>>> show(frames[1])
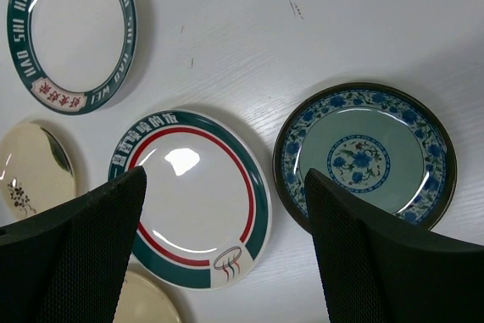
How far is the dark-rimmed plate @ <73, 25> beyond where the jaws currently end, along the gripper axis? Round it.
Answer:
Along the tool axis, the dark-rimmed plate @ <73, 25> sits beyond the tool tip by 27 centimetres.
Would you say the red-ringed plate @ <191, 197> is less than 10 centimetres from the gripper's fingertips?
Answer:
No.
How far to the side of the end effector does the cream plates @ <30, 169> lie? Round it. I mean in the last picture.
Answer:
The left/right displacement of the cream plates @ <30, 169> relative to the tool tip is 28 centimetres left.
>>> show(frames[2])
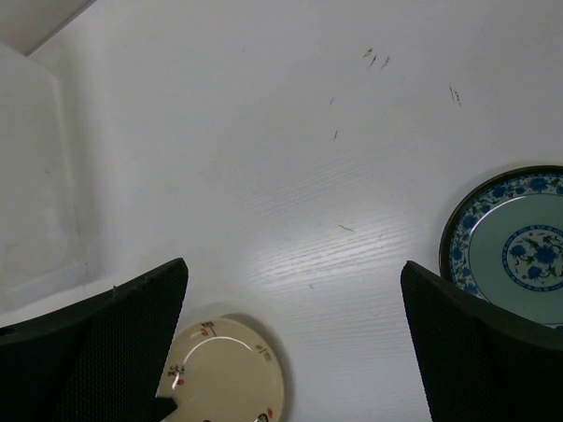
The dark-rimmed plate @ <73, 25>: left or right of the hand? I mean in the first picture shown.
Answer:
Aligning the TCP with the dark-rimmed plate @ <73, 25> requires a shift to the left.
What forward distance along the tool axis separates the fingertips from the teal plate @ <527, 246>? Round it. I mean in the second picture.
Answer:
The remaining forward travel before the fingers are even with the teal plate @ <527, 246> is 9 centimetres.
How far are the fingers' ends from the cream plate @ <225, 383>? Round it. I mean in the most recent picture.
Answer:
The gap from the gripper tips to the cream plate @ <225, 383> is around 33 centimetres.
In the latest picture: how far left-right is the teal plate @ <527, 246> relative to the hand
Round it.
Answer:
Lining my fingers up with the teal plate @ <527, 246> takes a sideways move of 18 centimetres right.
